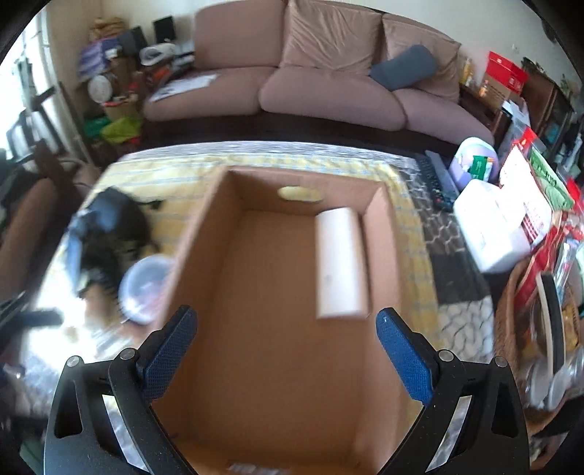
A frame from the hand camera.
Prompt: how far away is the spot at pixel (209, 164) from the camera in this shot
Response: Around 42.2 cm

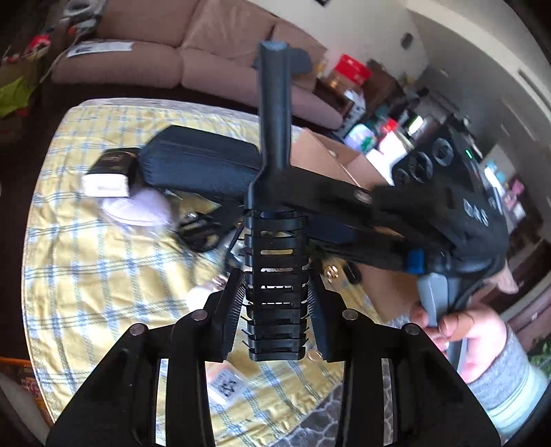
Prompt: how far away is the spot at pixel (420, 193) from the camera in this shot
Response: Around 7.4 cm

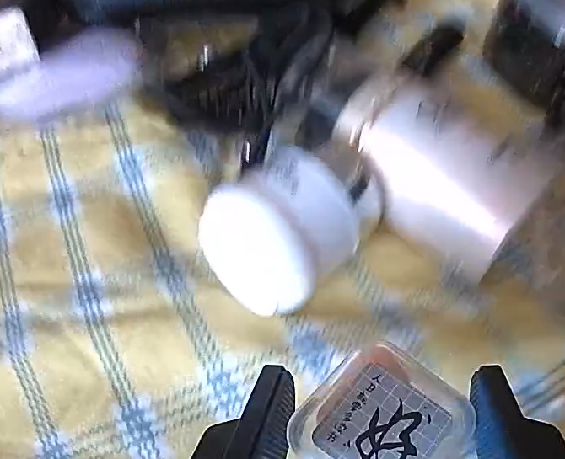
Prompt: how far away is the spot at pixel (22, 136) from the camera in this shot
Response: Around 19.7 cm

